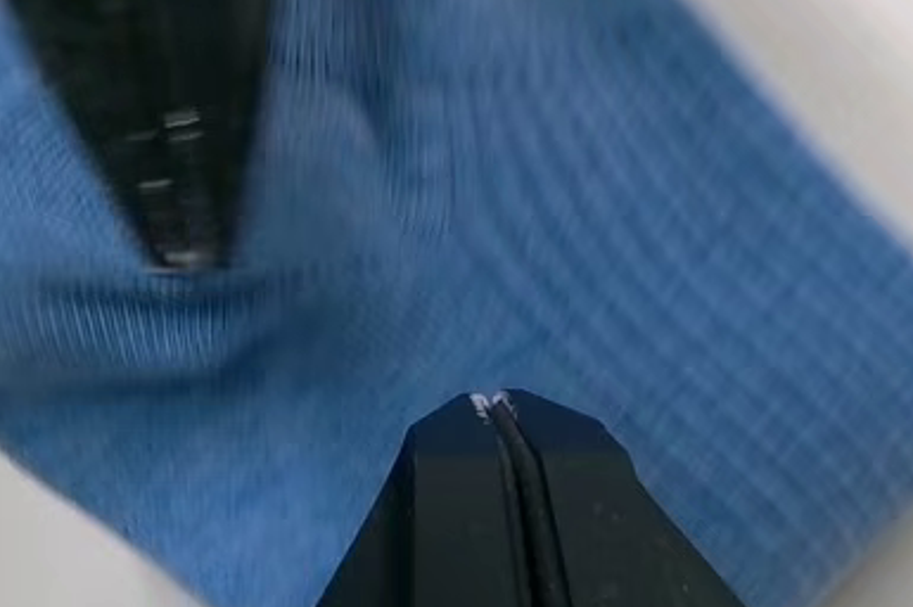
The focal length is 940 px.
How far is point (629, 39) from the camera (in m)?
0.13
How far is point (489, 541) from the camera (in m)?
0.07
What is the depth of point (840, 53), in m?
0.14
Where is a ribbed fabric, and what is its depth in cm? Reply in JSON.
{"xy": [563, 330], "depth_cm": 11.6}
